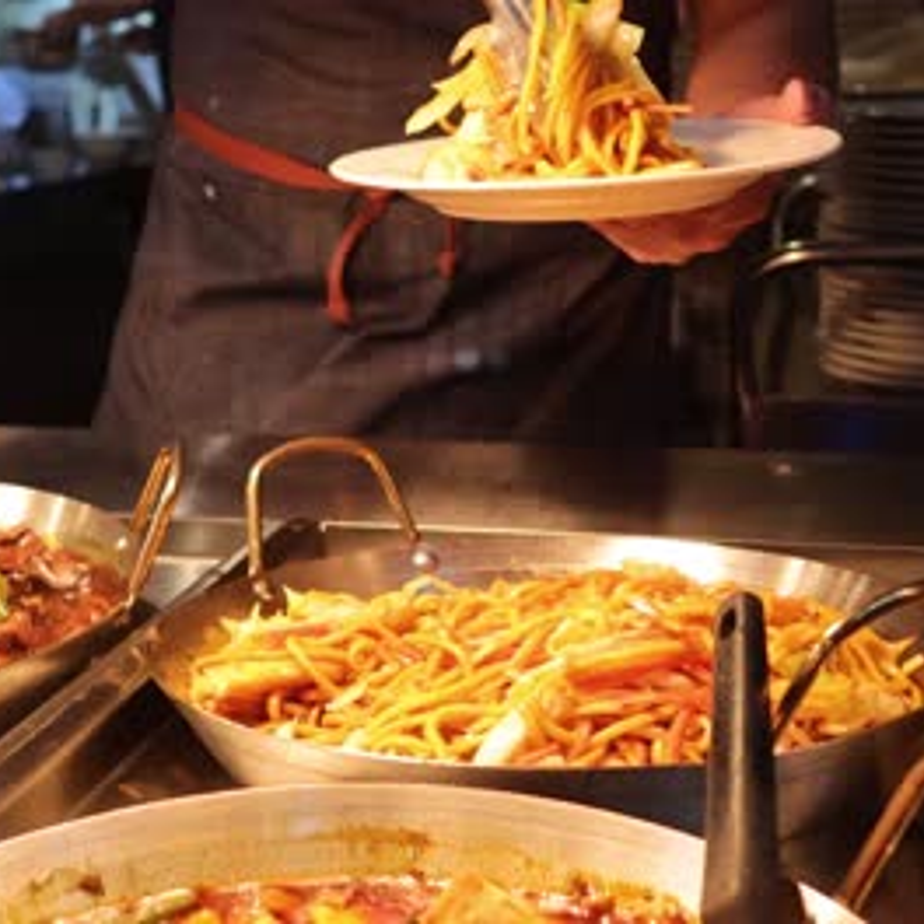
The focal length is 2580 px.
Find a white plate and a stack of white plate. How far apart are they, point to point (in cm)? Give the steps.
White plate: at (600, 194), depth ≈ 121.3 cm
Stack of white plate: at (918, 208), depth ≈ 236.4 cm
Offset across the image ≈ 38.0 cm
Depth offset = 236.4 − 121.3 = 115.1 cm
Distance = √(offset across the image² + depth offset²) = √(38.0² + 115.1²) = 121.2 cm
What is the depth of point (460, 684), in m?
1.24
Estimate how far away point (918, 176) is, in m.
2.35
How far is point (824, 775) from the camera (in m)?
1.11
